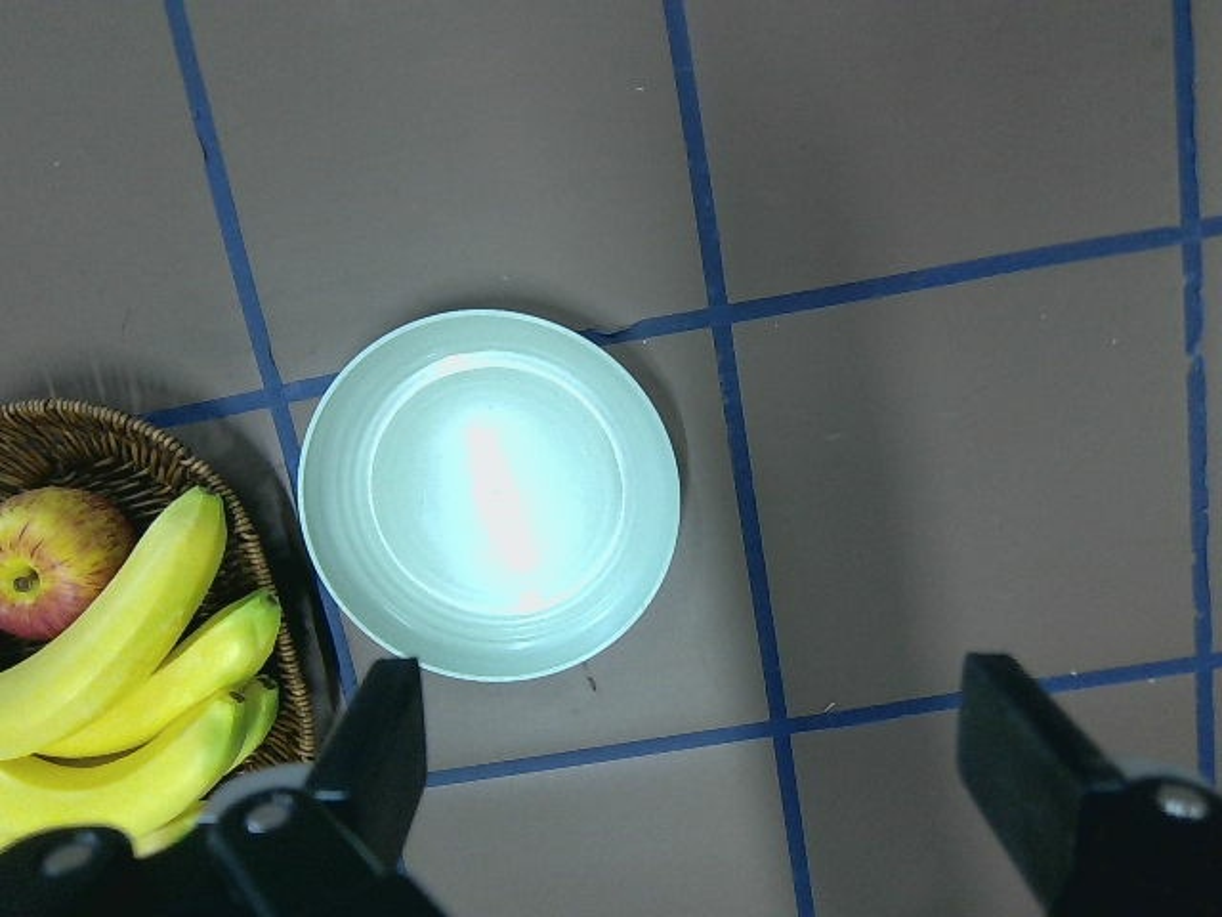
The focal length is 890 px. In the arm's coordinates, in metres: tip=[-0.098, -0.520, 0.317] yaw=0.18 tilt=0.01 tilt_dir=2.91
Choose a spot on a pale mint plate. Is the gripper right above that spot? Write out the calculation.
Pale mint plate: at (489, 476)
Spot straight below the gripper: (664, 406)
Gap right in the picture ≈ -0.093 m
Gap up in the picture ≈ -0.035 m
Picture right, in the arm's axes = (cos(yaw), sin(yaw)) = (cos(0.18), sin(0.18)) = (0.984, 0.179)
Picture up, in the arm's axes = (-sin(yaw), cos(yaw)) = (-0.179, 0.984)
Move = gap right × picture right + gap up × picture up = -0.093 × (0.984, 0.179) + (-0.035) × (-0.179, 0.984) = (-0.085, -0.051) m
New position = tip + move = (-0.098, -0.520) + (-0.085, -0.051) = (-0.183, -0.571) m
Length of the move = √((-0.085)² + (-0.051)²) = 0.099 m
Lined up (within 0.02 m)? 0.099 ≥ 0.02, so no
